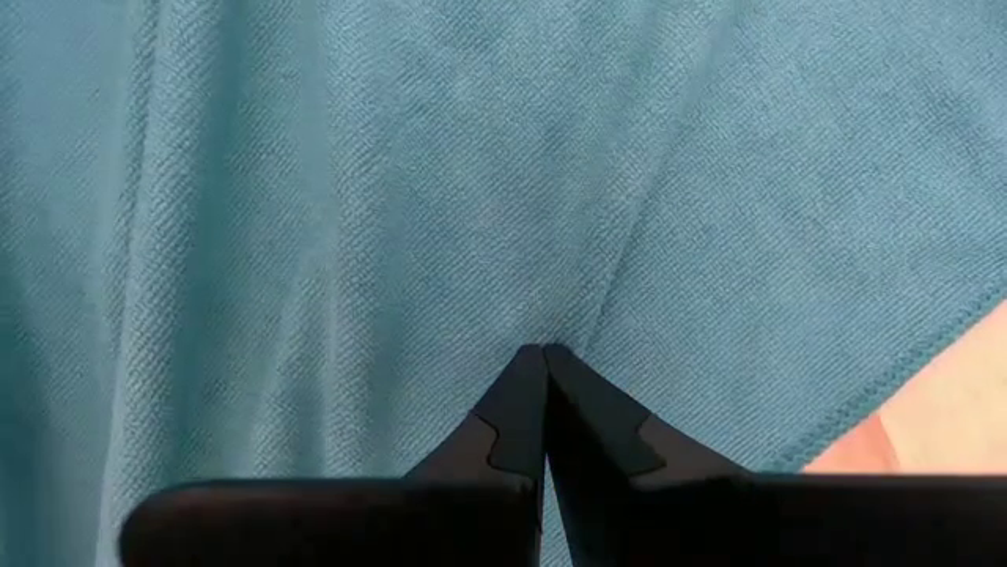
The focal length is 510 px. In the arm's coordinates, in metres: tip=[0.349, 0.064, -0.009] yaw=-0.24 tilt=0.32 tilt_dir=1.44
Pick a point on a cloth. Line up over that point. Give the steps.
Cloth: pixel (549, 333)
Going straight down, the gripper lands at: (552, 372)
Gap right in the image ~ -0.001 m
Gap up in the image ~ 0.008 m
Image right, in the arm's axes = (cos(yaw), sin(yaw)) = (cos(-0.24), sin(-0.24)) = (0.971, -0.238)
Image up, in the arm's axes = (-sin(yaw), cos(yaw)) = (0.238, 0.971)
Move = gap right * image right + gap up * image up = -0.001 * (0.971, -0.238) + 0.008 * (0.238, 0.971) = (0.001, 0.008) m
Goal = tip + move = (0.349, 0.064) + (0.001, 0.008) = (0.350, 0.072) m
Distance to move = sqrt(0.001**2 + 0.008**2) = 0.008 m
Lined up already (within 0.02 m)? 0.008 < 0.02, so yes
